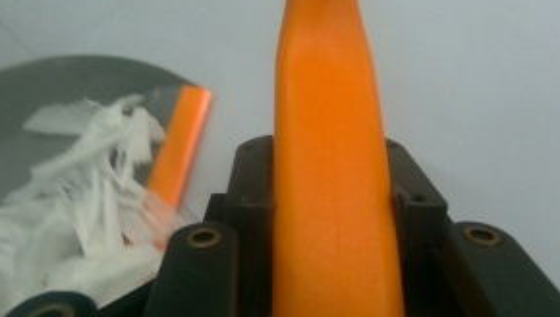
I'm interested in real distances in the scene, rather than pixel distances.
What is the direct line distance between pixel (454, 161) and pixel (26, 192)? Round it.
About 0.23 meters
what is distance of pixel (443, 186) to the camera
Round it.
About 0.21 meters
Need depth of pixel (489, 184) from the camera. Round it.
About 0.20 meters
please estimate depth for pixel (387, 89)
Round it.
About 0.25 meters
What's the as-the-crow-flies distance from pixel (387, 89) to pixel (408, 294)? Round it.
About 0.18 meters
